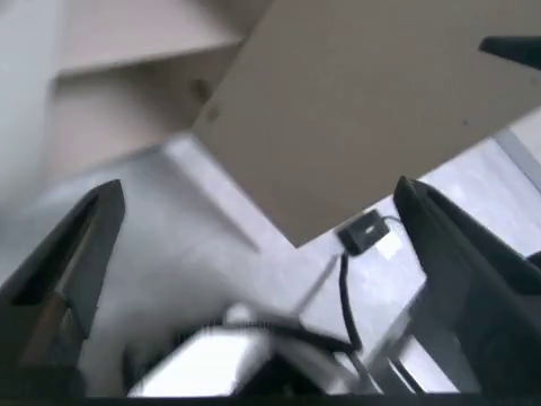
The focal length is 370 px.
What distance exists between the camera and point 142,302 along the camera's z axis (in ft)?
2.494

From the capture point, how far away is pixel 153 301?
0.775 metres

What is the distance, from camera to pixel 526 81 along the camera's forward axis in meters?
0.508

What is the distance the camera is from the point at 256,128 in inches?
30.56

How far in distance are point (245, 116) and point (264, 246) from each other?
400mm

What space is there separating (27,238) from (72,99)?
0.288 meters

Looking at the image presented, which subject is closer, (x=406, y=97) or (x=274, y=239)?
(x=406, y=97)

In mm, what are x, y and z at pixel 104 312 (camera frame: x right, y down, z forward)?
(-333, 220, 699)

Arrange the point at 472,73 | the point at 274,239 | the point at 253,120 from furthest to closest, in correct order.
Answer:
the point at 274,239, the point at 253,120, the point at 472,73

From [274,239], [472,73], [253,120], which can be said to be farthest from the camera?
[274,239]

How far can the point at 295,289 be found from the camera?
1.039 meters

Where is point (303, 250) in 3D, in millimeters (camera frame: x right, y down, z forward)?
(96, 143, 1110)

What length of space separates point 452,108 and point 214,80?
0.460 metres

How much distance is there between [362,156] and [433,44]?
21.3cm

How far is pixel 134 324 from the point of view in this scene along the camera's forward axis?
0.731 meters

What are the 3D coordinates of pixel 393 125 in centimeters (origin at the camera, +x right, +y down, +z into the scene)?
(20.1, -12.7, 62.5)

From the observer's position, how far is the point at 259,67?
69.9cm

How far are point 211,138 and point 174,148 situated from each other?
6.36 inches

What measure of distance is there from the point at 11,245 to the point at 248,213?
58.2 centimetres

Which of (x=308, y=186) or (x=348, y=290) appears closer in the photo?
(x=308, y=186)

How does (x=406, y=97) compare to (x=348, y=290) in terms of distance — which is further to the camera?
(x=348, y=290)

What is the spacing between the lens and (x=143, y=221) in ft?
2.764

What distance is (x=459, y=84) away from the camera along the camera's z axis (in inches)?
21.45
